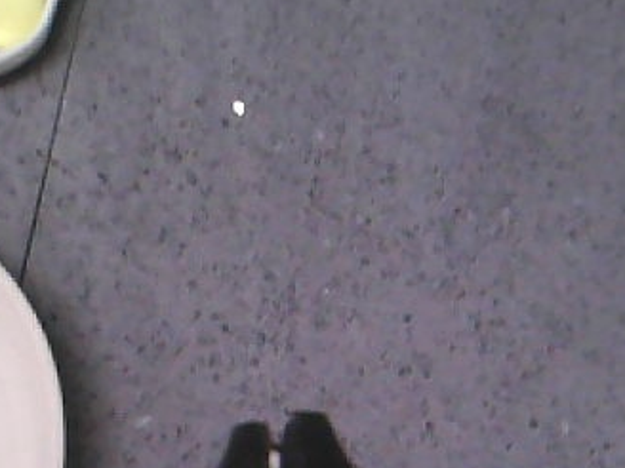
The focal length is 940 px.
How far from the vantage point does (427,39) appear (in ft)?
1.230

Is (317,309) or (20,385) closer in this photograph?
(20,385)

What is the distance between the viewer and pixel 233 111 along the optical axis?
1.117 ft

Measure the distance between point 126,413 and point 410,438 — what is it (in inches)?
3.21

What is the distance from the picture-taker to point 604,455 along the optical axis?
0.274 metres

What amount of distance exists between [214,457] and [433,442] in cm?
6.3

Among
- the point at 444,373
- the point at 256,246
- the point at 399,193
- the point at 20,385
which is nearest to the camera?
the point at 20,385

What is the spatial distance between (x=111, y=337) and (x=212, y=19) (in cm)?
14.7

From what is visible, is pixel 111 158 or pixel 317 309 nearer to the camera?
pixel 317 309

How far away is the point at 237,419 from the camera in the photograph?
268 millimetres

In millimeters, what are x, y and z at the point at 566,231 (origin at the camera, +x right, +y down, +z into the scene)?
(86, -1, 322)

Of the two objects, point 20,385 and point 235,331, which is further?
point 235,331

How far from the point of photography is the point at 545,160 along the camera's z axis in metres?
0.342

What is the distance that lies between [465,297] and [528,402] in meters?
0.039

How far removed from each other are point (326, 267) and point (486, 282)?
0.171 feet

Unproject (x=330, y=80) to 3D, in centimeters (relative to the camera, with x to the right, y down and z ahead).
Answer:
(0.7, -5.8, 35.5)

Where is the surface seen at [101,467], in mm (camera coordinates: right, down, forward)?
(-58, 64, 257)

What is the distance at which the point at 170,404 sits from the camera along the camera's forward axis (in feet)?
0.883

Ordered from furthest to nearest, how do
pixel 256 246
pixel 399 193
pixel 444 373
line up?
pixel 399 193, pixel 256 246, pixel 444 373

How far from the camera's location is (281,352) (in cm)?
28.2

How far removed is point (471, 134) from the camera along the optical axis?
0.346 metres

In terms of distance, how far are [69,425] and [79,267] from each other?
5.4 cm

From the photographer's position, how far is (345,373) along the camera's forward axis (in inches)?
11.04
